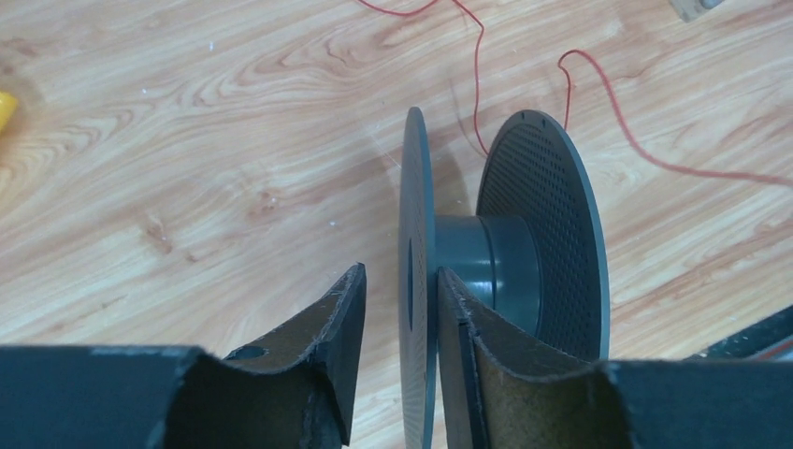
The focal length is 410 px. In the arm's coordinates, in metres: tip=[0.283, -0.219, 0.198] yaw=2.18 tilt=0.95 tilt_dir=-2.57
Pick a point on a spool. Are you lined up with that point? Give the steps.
Spool: at (521, 250)
Spot straight below the gripper: (387, 262)
Gap right in the picture ≈ 0.059 m
Gap up in the picture ≈ 0.010 m
Picture right, in the arm's axes = (cos(yaw), sin(yaw)) = (cos(2.18), sin(2.18)) = (-0.572, 0.820)
Picture up, in the arm's axes = (-sin(yaw), cos(yaw)) = (-0.820, -0.572)
Move = gap right × picture right + gap up × picture up = 0.059 × (-0.572, 0.820) + 0.010 × (-0.820, -0.572) = (-0.042, 0.043) m
New position = tip + move = (0.283, -0.219) + (-0.042, 0.043) = (0.241, -0.176) m
Distance to move = √((-0.042)² + 0.043²) = 0.060 m
Lined up (within 0.02 m)? 0.060 ≥ 0.02, so no
